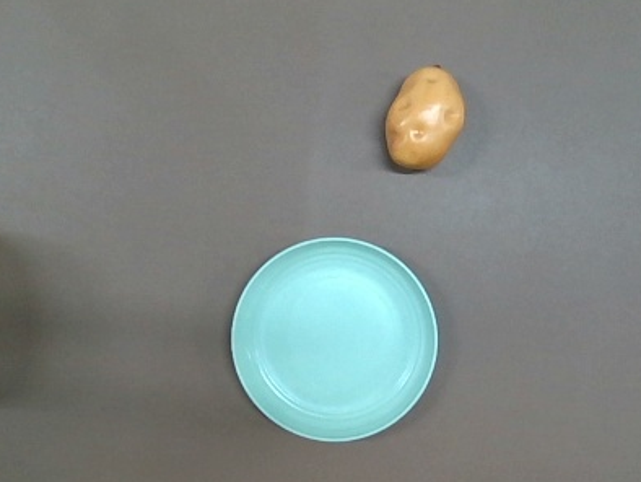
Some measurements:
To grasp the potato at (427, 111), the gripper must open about 64 mm.
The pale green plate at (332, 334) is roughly 196 mm across.
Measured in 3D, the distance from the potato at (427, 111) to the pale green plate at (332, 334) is 225 mm.
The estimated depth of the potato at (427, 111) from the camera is 550 mm.
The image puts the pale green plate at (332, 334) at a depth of 615 mm.
